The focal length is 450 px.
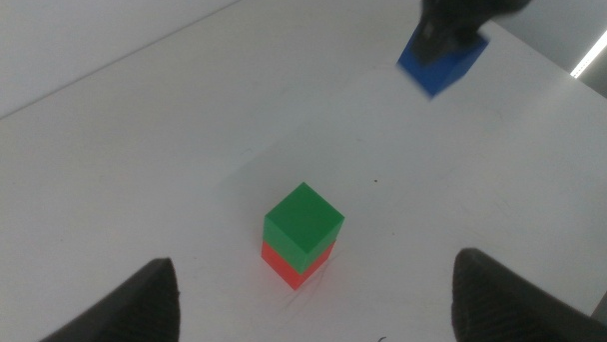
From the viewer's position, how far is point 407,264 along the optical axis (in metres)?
0.485

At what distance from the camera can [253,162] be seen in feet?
1.805

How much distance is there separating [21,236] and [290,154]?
305mm

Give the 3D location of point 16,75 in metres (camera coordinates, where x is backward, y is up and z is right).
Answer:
(-0.498, 0.104, -0.313)

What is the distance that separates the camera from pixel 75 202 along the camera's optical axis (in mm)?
507

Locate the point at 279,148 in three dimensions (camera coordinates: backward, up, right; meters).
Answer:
(-0.564, 0.028, -0.031)

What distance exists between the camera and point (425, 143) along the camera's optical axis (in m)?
0.578

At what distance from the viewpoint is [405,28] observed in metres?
0.704

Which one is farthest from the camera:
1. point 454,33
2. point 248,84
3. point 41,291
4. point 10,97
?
point 248,84

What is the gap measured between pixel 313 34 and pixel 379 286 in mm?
395

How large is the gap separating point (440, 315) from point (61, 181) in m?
0.441

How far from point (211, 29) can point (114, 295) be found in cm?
63.0

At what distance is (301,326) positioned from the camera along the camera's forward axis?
1.455 feet

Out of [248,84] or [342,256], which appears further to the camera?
[248,84]

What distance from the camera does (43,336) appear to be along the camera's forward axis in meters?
0.425

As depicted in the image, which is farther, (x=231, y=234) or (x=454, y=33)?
(x=231, y=234)

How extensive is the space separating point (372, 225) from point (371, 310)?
0.315 feet

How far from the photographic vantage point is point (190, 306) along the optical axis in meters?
0.449

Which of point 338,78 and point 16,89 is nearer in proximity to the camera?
point 16,89

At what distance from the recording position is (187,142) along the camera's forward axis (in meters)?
0.561

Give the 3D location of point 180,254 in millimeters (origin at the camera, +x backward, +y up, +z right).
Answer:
(-479, -88, -130)

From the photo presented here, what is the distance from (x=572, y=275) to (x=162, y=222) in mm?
452

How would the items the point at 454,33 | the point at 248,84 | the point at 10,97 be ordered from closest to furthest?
1. the point at 454,33
2. the point at 10,97
3. the point at 248,84
